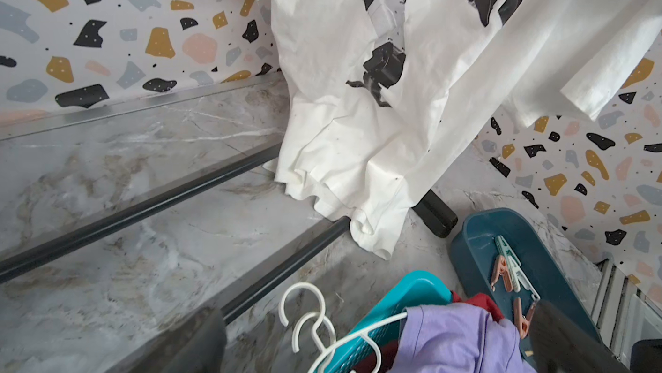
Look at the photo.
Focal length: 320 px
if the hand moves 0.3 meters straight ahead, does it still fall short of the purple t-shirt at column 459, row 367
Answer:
no
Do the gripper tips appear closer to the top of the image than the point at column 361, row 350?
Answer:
yes
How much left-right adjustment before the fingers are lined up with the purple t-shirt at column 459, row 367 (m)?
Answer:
right by 0.078 meters
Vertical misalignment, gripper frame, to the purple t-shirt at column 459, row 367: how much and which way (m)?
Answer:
down by 0.226 meters
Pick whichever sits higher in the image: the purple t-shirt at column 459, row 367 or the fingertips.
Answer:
the fingertips
